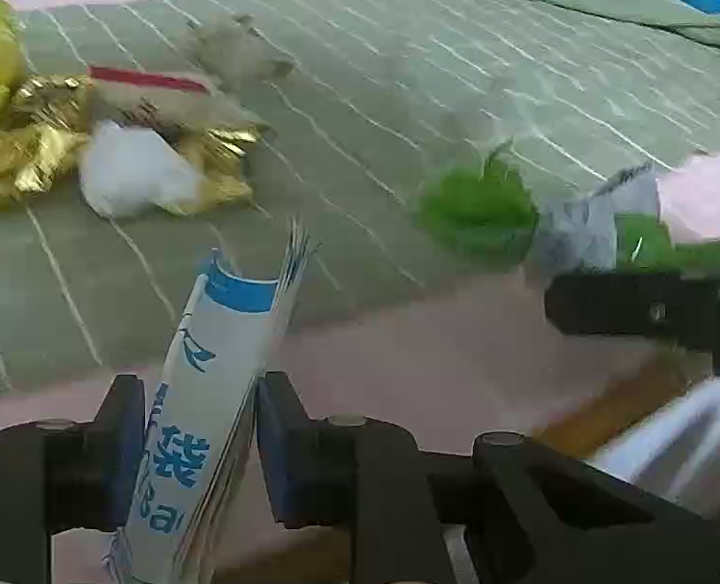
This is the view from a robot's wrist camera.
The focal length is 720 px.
distance camera the spot at pixel (551, 36)
about 20.8 inches
Less than 20 inches between the lens and the white crumpled wad at pixel (129, 171)?
yes
What is the distance between the camera and the green striped blanket at pixel (403, 75)?
about 16.3 inches
Would the spot at pixel (10, 320) be farther from the viewpoint than the spot at pixel (520, 337)?
no
In this picture, how far from the camera is the spot at pixel (132, 146)?
about 10.1 inches
how far the spot at pixel (205, 251) from the spot at pixel (251, 231)
about 0.9 inches
Please give distance of the white crumpled wad at pixel (129, 171) from the green striped blanket at pixel (403, 75).
about 8.4 inches
What distance separates the spot at pixel (220, 36) from the camera?
about 15.2 inches
